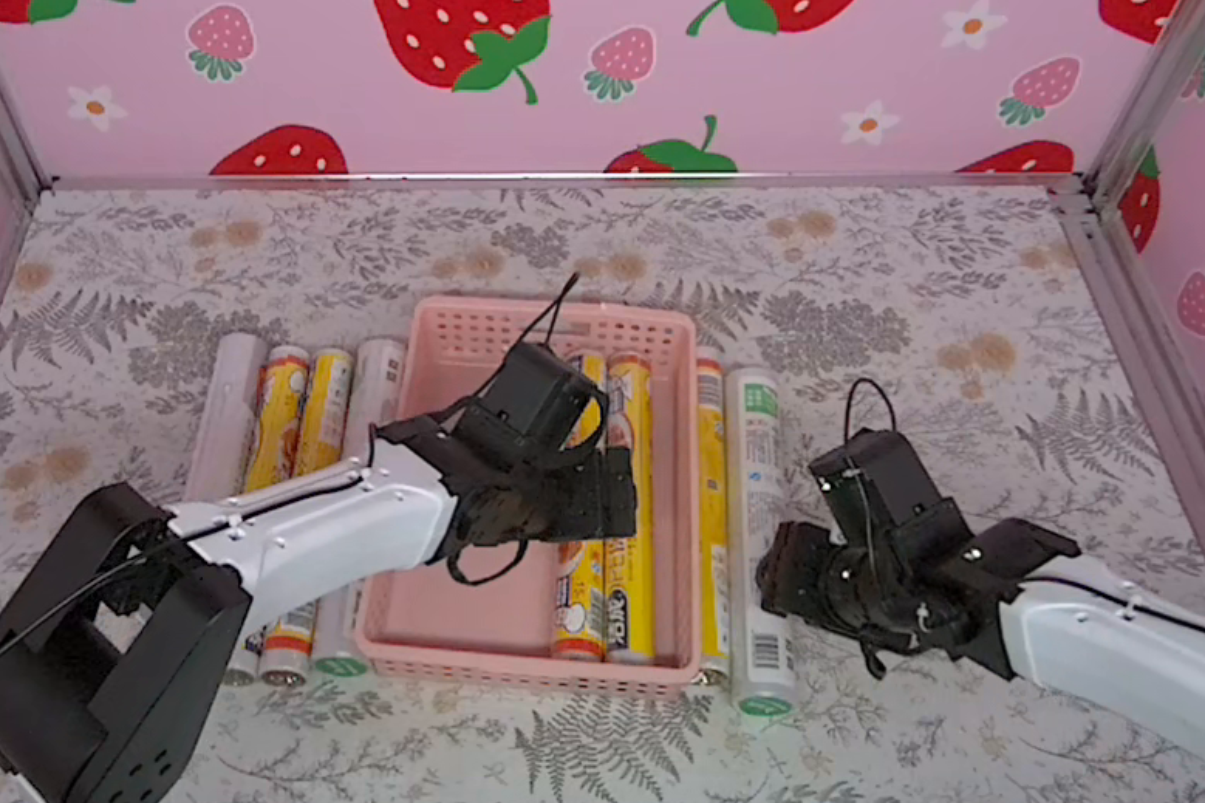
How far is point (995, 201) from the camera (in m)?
1.231
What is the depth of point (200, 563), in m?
0.502
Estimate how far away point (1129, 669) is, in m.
0.543
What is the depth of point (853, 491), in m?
0.709
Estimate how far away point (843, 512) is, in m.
0.716
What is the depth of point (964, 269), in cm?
116.4
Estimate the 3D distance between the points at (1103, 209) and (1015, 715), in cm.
63.6
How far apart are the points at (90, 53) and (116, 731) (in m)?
0.813
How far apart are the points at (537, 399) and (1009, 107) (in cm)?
76.3
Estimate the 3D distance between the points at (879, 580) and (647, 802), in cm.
26.4
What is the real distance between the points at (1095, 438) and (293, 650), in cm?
73.8
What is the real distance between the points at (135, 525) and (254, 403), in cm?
52.2
